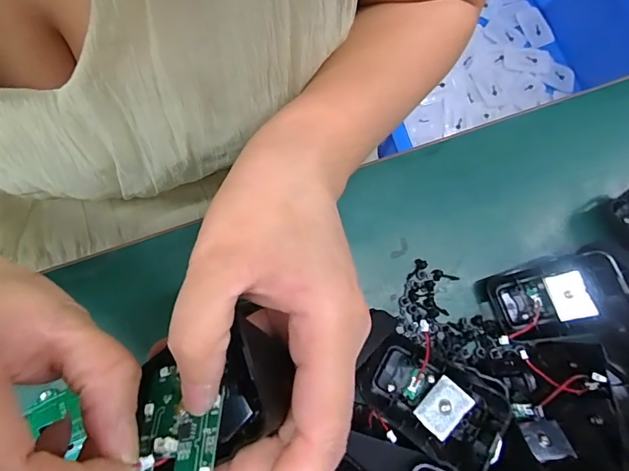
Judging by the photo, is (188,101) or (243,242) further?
(188,101)

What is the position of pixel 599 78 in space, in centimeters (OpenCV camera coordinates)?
(43.1, -24.6, 69.4)

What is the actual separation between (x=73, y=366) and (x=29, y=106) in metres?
0.10

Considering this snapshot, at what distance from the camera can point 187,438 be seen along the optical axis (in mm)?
148

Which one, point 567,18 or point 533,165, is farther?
point 567,18

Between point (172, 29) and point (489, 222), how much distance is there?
0.842 feet

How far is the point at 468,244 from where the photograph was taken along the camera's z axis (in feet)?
1.04

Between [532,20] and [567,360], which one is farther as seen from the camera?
[532,20]

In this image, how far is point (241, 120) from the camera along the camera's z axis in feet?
0.65

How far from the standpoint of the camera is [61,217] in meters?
0.30

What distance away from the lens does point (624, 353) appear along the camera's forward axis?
26.8 cm

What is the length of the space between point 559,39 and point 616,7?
0.10 metres

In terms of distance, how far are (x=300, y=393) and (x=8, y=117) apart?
15.0 centimetres

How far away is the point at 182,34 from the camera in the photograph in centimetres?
14.8

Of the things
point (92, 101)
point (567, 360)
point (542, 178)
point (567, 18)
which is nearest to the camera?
point (92, 101)

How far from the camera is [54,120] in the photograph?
0.16 meters

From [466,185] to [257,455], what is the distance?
0.24m

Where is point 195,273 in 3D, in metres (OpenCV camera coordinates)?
(-0.041, 0.012, 0.144)

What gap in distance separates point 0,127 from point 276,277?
0.13 m

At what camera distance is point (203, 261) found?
14.4cm

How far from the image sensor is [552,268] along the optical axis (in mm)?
296

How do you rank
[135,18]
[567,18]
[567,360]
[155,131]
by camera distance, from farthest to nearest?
[567,18]
[567,360]
[155,131]
[135,18]

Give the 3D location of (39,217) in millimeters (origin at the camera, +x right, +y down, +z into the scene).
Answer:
(-211, -14, 302)
